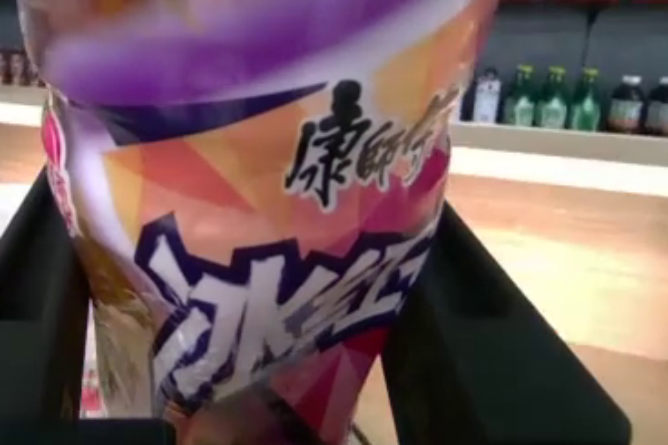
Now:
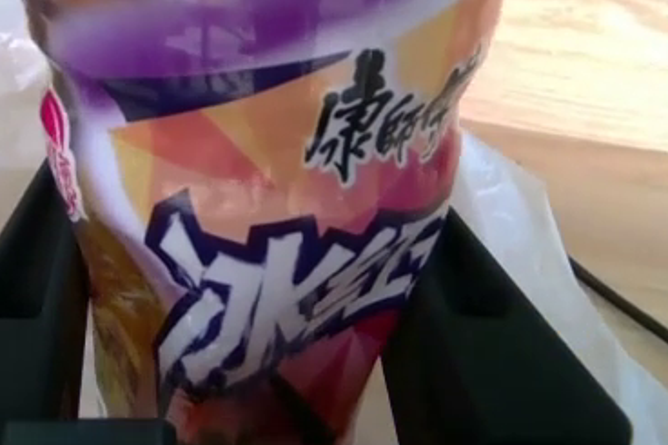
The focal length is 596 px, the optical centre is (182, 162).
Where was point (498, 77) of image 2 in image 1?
hidden
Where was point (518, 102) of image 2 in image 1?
hidden
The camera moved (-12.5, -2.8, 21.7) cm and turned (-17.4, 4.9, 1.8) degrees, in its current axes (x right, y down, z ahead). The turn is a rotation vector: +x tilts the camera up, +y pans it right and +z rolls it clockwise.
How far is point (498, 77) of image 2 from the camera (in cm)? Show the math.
In image 1: hidden, so can't triangulate
Depth by eye ~ 40.0 cm
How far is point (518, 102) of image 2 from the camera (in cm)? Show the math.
In image 1: hidden, so can't triangulate
Depth by eye ~ 40.4 cm
